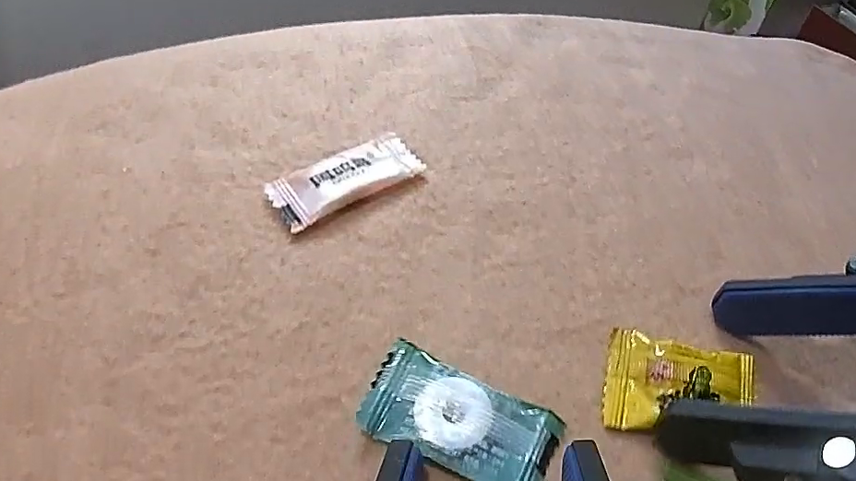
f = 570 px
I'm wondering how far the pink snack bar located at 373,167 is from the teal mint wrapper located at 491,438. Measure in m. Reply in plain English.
That's roughly 0.095m.

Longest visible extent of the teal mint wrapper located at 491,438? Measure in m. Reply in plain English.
Probably 0.047m.

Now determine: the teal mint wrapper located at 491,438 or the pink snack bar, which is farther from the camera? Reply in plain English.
The more distant is the pink snack bar.

